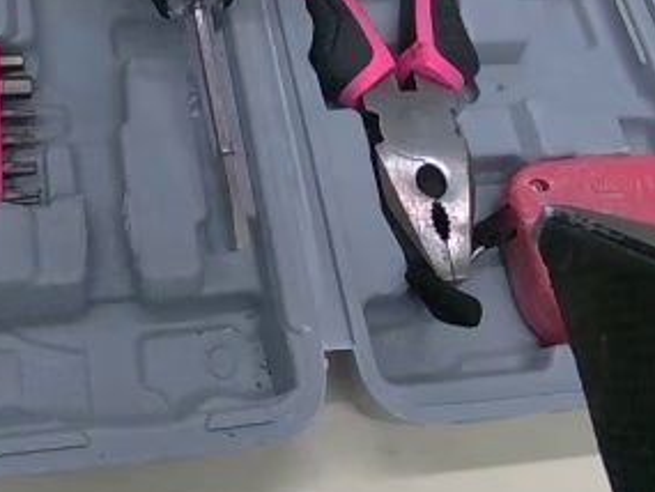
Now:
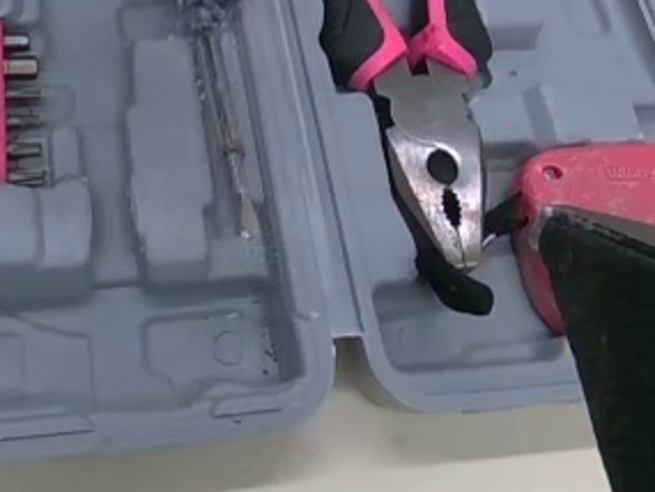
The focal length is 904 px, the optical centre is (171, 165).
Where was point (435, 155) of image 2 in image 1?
[424, 169]
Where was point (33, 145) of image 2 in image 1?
[28, 164]
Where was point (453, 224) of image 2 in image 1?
[443, 237]
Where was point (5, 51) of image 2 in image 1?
[0, 72]
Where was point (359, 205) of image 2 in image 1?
[350, 220]
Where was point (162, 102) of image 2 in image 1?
[154, 120]
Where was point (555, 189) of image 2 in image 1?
[541, 202]
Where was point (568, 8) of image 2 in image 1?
[554, 23]
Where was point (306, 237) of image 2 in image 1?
[298, 252]
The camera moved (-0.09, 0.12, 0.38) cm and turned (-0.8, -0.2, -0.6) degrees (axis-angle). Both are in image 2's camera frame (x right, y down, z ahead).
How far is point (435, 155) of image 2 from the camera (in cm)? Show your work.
In image 1: (424, 169)
Lens distortion: small
Without the rotation = (424, 169) rotated by (0.8, 0.2, 0.6) degrees = (427, 159)
Shift in x = 427 - 435 = -8 px, too small to triangulate
Depth ~ 23.6 cm
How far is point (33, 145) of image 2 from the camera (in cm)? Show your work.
In image 1: (28, 164)
Lens distortion: small
Without the rotation = (28, 164) rotated by (0.8, 0.2, 0.6) degrees = (31, 150)
Shift in y = 150 - 145 = 5 px, too small to triangulate
Depth ~ 22.5 cm
